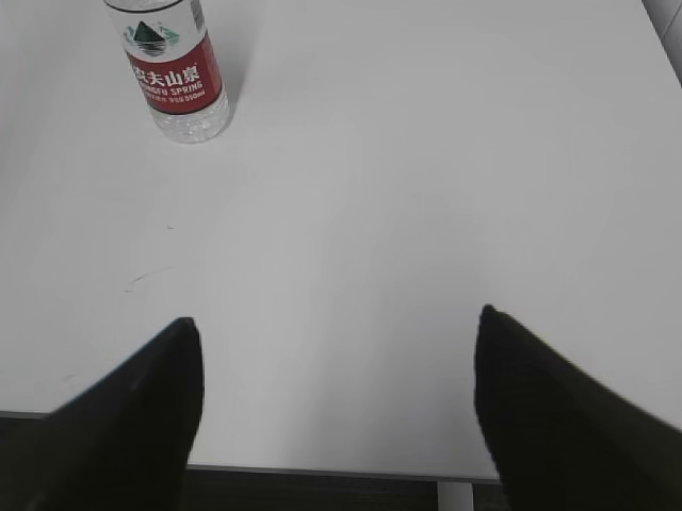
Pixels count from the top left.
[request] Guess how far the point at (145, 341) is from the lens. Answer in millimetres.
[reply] 348 millimetres
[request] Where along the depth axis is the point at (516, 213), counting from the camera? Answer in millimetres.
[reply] 402 millimetres
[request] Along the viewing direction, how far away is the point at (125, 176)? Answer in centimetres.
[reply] 42.7 centimetres
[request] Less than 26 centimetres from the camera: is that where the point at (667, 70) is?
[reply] nope
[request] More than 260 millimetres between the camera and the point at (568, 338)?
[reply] yep
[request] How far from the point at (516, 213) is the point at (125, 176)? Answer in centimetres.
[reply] 31.3 centimetres
